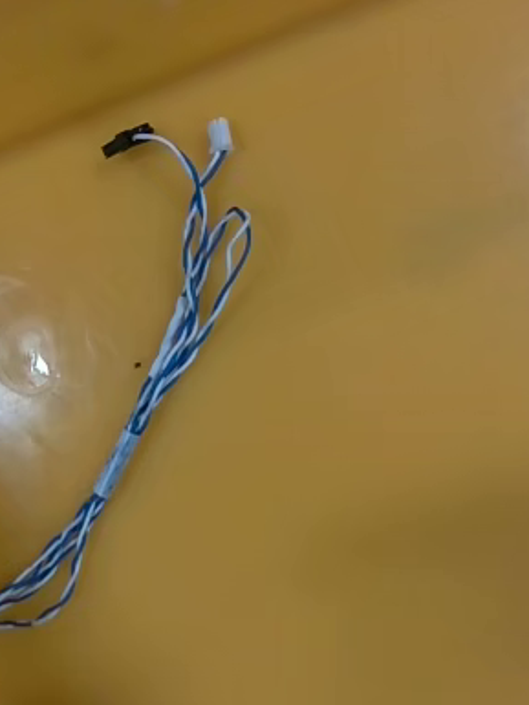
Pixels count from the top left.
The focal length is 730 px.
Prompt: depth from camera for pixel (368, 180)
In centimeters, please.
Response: 19.5 cm

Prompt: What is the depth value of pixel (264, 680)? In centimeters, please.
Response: 19.8 cm

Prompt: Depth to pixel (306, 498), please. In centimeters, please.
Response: 19.7 cm

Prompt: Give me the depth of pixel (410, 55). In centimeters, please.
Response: 19.4 cm

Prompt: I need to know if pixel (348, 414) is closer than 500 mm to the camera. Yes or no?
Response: yes

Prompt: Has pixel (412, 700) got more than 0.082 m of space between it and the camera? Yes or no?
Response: yes

